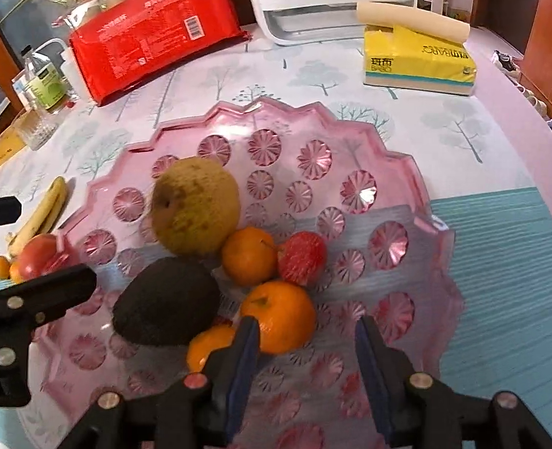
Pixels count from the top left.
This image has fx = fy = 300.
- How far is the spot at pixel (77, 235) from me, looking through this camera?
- 20 centimetres
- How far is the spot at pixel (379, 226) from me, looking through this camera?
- 18 centimetres
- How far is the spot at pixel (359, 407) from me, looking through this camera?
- 12 centimetres
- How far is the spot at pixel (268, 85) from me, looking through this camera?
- 36 centimetres
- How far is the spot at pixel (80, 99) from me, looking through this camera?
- 53 centimetres
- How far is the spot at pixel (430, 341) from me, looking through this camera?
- 11 centimetres
